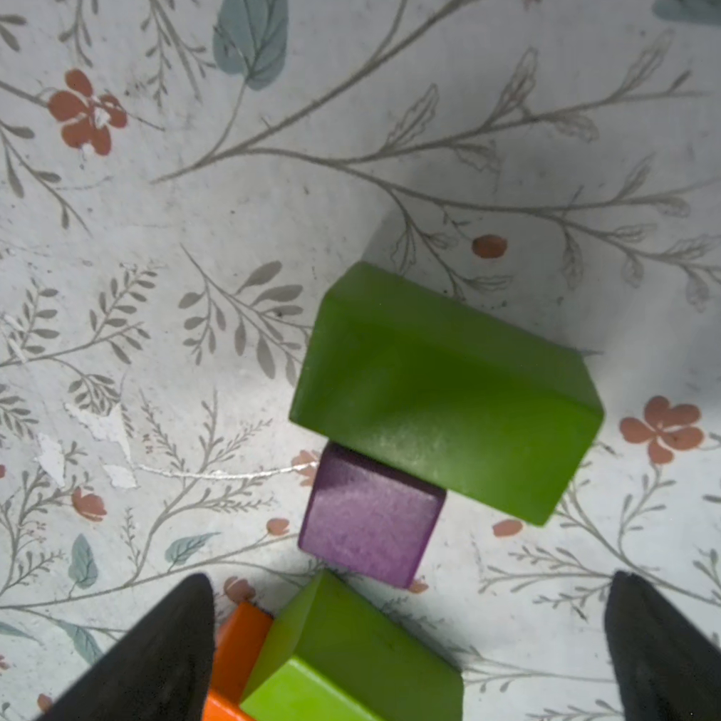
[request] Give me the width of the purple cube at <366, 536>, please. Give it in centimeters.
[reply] About 2.9 cm.
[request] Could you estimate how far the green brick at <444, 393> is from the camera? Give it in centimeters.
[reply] Roughly 9.7 cm from the viewpoint.
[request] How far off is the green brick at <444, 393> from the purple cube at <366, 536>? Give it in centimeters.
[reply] Just about 4.0 cm.
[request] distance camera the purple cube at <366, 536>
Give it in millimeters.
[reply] About 112 mm from the camera.
